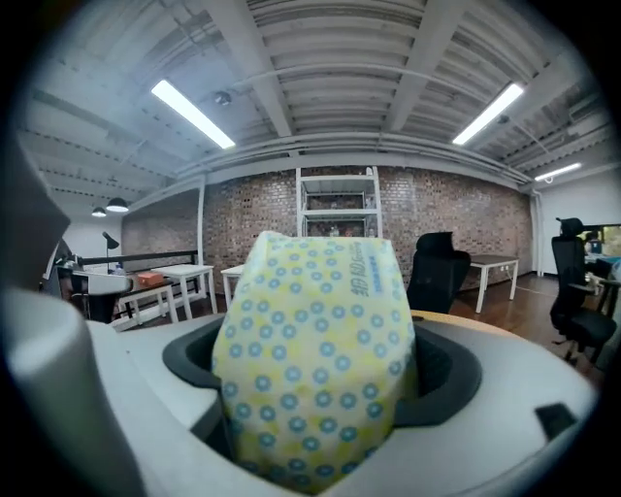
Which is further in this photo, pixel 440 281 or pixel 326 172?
pixel 326 172

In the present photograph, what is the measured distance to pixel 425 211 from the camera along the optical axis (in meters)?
2.079

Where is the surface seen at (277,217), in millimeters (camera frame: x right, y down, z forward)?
(-594, -476, 2404)

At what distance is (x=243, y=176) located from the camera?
245.7 cm

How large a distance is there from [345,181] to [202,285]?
3194mm

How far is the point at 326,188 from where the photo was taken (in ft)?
6.594

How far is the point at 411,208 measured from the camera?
2.112 meters

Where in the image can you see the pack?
[310, 359]

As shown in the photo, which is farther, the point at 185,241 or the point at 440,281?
the point at 185,241

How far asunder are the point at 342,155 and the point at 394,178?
960 mm

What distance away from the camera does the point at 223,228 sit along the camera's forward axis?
253.4 cm

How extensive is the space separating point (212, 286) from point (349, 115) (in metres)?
3.273

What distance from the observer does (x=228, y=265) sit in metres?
2.524

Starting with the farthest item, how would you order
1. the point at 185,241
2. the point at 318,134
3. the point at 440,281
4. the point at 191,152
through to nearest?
the point at 185,241
the point at 191,152
the point at 318,134
the point at 440,281

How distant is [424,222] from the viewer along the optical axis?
2.083 metres

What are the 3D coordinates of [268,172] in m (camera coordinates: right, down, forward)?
(-0.784, -1.318, 2.395)

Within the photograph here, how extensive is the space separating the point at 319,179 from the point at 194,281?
2971 millimetres

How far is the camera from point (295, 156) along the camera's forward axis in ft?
7.638
